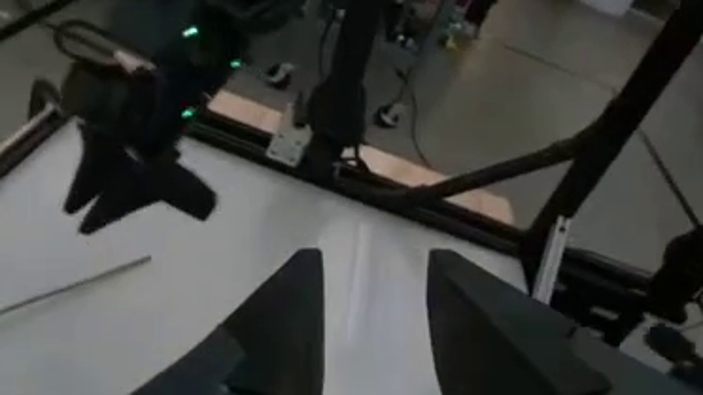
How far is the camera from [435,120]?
3.247 m

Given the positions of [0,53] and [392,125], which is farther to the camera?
[392,125]

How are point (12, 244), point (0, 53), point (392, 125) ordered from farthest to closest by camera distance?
point (392, 125)
point (0, 53)
point (12, 244)

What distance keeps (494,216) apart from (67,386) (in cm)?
71.4

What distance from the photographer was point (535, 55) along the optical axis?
15.473 ft

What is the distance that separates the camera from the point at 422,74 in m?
3.685

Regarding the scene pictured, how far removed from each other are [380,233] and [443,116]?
2505mm

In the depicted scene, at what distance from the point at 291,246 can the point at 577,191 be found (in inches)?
16.80

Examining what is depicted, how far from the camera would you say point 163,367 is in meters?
0.607

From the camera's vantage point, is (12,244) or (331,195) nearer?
(12,244)

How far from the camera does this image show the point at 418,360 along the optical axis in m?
0.744

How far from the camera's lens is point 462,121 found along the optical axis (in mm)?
3346

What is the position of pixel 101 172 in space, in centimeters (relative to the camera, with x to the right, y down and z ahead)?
(-21.9, -2.2, 52.4)

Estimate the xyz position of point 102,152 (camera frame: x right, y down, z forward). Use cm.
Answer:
(-21.5, -3.9, 51.7)

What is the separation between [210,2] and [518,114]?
3.423 metres

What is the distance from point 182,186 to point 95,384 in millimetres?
232

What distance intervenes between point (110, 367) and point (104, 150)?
0.218 metres

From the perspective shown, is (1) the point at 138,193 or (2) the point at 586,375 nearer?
(2) the point at 586,375

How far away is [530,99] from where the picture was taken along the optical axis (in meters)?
3.977

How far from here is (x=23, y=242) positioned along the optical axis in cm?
66.1

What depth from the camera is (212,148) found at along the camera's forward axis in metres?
0.930

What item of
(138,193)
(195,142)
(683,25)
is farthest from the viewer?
(195,142)

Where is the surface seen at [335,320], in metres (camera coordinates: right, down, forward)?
(-0.021, 0.147, 0.744)
